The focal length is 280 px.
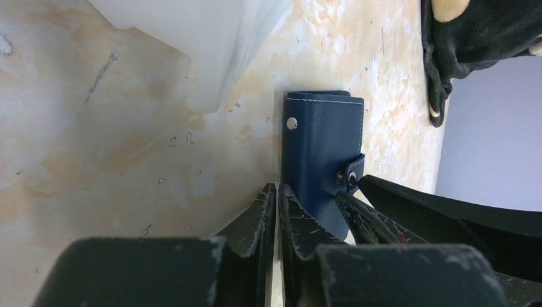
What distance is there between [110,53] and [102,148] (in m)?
0.029

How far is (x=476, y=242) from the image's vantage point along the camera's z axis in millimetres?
127

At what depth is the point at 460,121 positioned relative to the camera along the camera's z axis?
57.8 centimetres

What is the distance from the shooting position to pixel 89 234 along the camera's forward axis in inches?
3.49

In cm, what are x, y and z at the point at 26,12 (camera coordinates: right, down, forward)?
(-6.1, -3.5, 7.0)

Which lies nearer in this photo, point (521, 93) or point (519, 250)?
point (519, 250)

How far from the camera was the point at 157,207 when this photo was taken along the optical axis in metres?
0.105

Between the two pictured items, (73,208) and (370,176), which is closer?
(73,208)

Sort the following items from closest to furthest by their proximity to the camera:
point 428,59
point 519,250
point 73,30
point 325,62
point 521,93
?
point 73,30 < point 519,250 < point 325,62 < point 428,59 < point 521,93

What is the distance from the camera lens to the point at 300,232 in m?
0.083

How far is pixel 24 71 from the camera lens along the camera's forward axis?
0.071 m

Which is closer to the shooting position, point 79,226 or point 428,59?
point 79,226

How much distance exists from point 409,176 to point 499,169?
31.8 cm

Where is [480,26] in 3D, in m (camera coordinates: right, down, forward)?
(0.225, -0.136, 0.292)

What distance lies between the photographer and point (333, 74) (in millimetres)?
185

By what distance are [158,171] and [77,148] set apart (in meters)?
0.027

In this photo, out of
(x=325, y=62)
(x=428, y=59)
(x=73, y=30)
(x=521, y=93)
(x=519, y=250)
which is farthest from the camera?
(x=521, y=93)

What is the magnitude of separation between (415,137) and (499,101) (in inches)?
11.92

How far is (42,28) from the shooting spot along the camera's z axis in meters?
0.072

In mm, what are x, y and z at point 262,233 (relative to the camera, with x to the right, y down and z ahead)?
(-3, 24, 85)

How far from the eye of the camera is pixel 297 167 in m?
0.151
